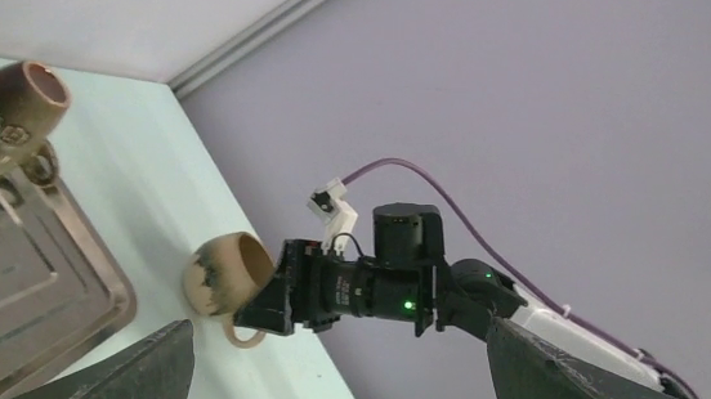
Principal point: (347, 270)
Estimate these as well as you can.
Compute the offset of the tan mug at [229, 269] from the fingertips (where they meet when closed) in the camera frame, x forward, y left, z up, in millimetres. (401, 126, 19)
